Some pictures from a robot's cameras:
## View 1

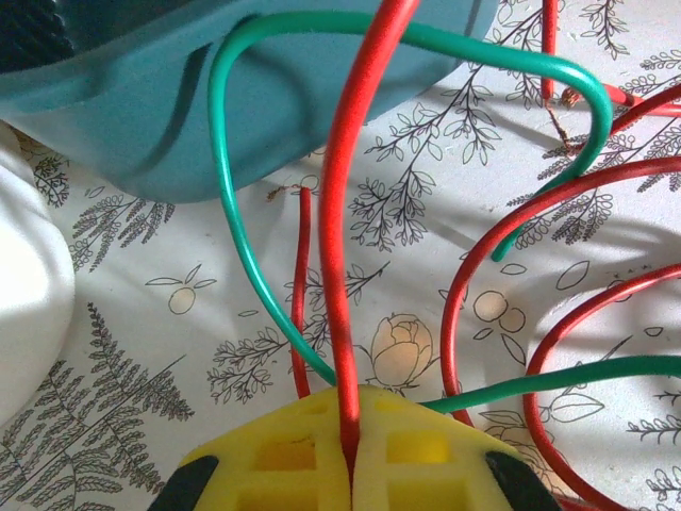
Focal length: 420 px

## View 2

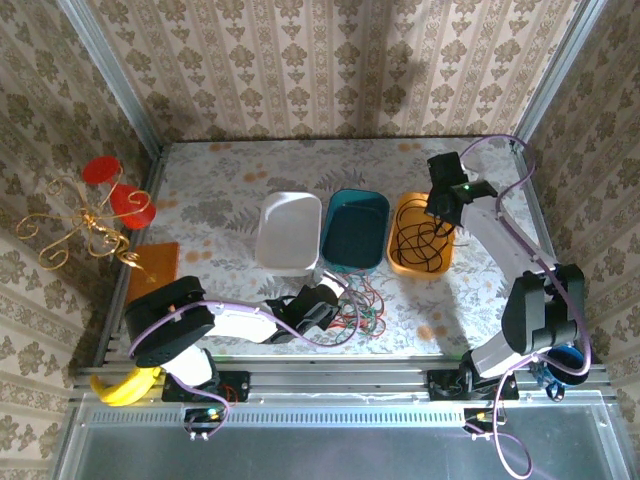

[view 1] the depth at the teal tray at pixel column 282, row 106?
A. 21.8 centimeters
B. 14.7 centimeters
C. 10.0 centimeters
C.
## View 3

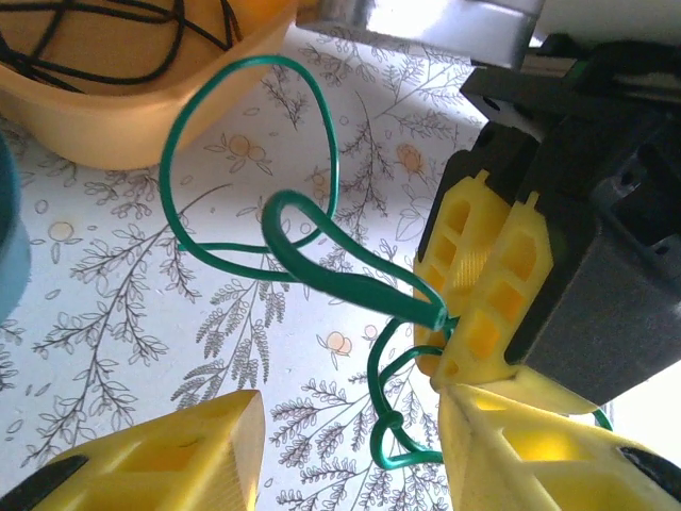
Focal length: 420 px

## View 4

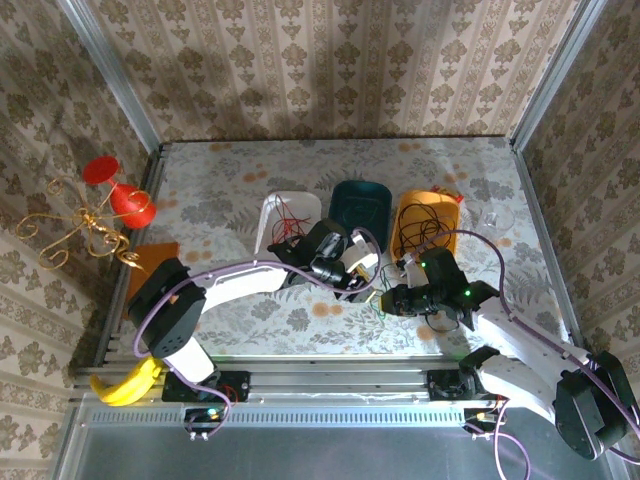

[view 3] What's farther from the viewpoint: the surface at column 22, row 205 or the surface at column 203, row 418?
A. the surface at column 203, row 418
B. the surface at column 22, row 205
B.
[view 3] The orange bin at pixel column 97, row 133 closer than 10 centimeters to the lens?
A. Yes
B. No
B.
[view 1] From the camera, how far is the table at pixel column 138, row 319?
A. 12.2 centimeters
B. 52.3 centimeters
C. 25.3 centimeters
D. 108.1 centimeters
A.
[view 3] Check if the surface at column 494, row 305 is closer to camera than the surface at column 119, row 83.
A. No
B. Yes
B.
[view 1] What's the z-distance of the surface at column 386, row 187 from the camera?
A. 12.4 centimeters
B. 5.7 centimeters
A.
